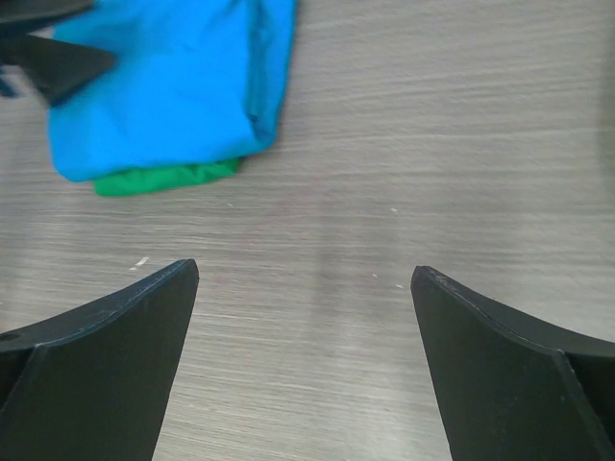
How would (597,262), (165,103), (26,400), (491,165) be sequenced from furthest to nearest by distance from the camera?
(165,103) → (491,165) → (597,262) → (26,400)

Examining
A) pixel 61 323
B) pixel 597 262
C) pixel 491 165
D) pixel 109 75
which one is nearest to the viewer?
pixel 61 323

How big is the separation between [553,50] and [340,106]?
0.594 ft

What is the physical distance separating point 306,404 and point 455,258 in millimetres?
168

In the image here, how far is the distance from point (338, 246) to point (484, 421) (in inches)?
9.37

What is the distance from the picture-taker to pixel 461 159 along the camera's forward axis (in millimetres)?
311

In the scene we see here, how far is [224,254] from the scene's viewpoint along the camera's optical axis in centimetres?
35.3

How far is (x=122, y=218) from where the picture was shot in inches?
15.53

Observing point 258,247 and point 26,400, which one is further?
point 258,247

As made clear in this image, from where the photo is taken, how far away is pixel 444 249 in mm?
300

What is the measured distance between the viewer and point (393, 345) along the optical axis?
29.6cm

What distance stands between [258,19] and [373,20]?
11.0 cm

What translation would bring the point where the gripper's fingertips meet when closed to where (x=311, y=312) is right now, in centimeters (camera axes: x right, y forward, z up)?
(0.5, 16.9, -5.2)

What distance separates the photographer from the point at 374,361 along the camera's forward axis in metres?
0.297

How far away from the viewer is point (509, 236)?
0.289m

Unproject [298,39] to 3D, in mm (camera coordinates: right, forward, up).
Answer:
(-11, 381, 194)

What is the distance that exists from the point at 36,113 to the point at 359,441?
0.521 m

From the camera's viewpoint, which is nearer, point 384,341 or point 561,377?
point 561,377

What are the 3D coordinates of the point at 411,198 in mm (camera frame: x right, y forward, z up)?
(86, 316, 27)

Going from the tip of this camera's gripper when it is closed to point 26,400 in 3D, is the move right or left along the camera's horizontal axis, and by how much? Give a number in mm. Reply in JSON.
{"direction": "left", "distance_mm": 44}

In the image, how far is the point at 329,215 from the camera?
332 millimetres

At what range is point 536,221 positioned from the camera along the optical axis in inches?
11.24

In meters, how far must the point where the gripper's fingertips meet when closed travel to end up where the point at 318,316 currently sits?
0.176

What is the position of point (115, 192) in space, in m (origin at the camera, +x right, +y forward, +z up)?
(-0.200, 0.387, 0.039)

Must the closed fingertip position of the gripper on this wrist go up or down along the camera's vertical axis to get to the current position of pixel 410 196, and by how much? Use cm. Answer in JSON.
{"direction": "up", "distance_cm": 4.6}

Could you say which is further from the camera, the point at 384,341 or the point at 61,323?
the point at 384,341

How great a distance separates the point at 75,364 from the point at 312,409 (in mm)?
261
